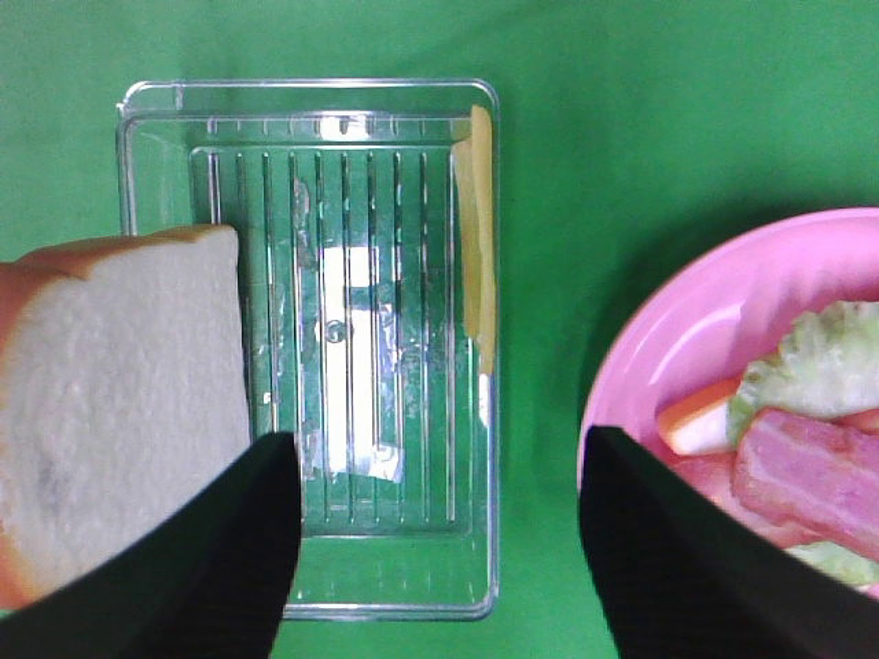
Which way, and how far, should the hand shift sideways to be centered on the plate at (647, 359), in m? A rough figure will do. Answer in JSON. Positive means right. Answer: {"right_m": 0.09}
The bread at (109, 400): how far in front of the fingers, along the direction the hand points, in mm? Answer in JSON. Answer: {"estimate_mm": 73}
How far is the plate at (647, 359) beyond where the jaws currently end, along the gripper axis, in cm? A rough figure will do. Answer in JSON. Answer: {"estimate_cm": 15}
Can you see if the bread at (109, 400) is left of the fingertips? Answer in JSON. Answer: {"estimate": true}
